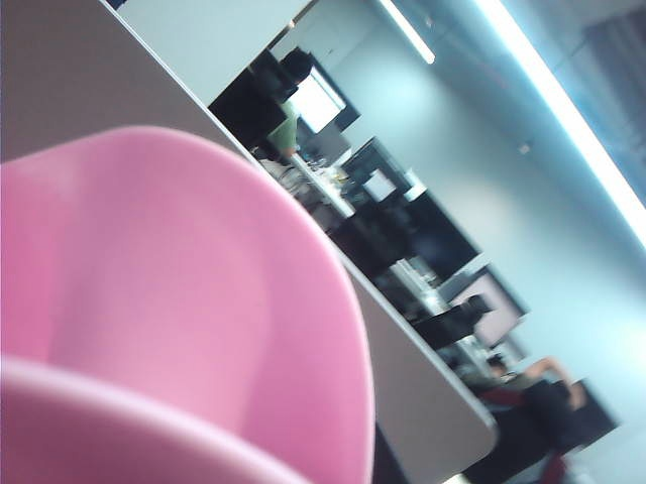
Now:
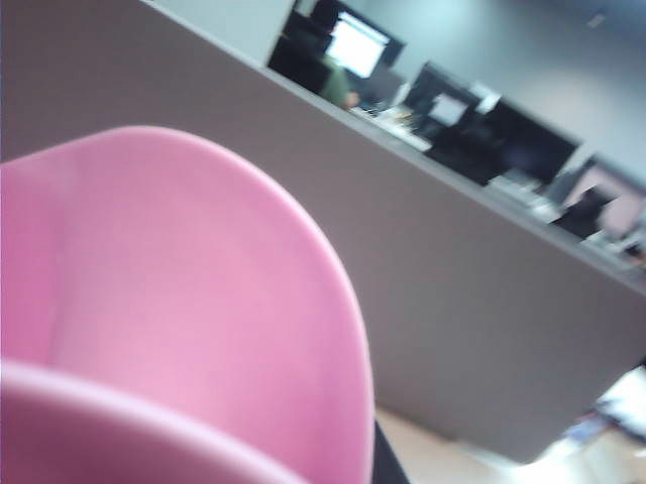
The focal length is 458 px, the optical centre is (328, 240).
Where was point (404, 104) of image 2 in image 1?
[342, 167]
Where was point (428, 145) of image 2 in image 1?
[352, 212]
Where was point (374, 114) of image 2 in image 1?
[313, 168]
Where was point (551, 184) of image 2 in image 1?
[446, 280]
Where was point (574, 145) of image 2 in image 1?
[475, 252]
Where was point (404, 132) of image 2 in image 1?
[335, 193]
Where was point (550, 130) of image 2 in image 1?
[458, 233]
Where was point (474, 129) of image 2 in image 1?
[396, 211]
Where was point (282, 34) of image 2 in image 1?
[249, 68]
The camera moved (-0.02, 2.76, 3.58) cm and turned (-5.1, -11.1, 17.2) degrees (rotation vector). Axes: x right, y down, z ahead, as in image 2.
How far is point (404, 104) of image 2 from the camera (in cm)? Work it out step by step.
In image 1: (342, 167)
Lens distortion: small
Without the rotation = (342, 167) rotated by (5.1, 11.1, -17.2) degrees = (403, 109)
Parallax in y = 109 − 104 = 5 px, too small to triangulate
Depth ≈ 380.3 cm
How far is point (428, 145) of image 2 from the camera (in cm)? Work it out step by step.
In image 1: (352, 212)
Lens distortion: small
Without the rotation = (352, 212) rotated by (5.1, 11.1, -17.2) degrees = (426, 150)
Parallax in y = 150 − 145 = 5 px, too small to triangulate
Depth ≈ 347.2 cm
